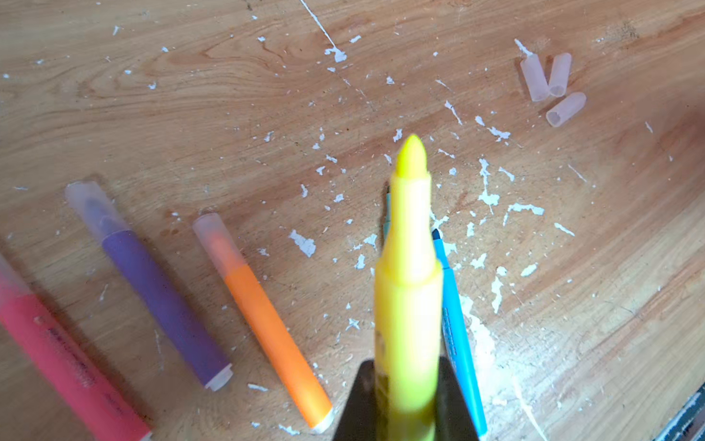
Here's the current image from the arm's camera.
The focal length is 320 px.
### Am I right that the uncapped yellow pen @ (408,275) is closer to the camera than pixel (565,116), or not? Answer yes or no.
Yes

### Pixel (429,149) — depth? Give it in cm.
24.0 cm

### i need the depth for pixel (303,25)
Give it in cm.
25.0 cm

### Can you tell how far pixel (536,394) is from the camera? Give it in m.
0.212 m

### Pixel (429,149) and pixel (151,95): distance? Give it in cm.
19.4 cm

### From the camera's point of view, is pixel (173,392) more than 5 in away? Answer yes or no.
Yes

